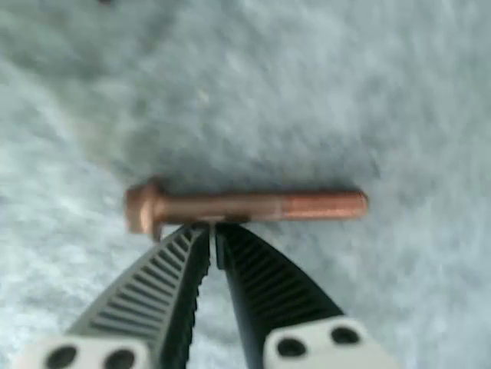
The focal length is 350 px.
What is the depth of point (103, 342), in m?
0.071
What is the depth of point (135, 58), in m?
0.104
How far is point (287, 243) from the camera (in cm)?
13.9
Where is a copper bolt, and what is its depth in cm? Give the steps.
Pixel: (245, 206)
Opposite edges: (125, 213), (332, 189)
Span in the image = sqrt((332 - 125)^2 + (213 - 189)^2) = 208 px
True span: about 7.3 cm
Distance from the camera = focal length * true span / span in the image = 350 * 7.3 / 208 = 12.3 cm
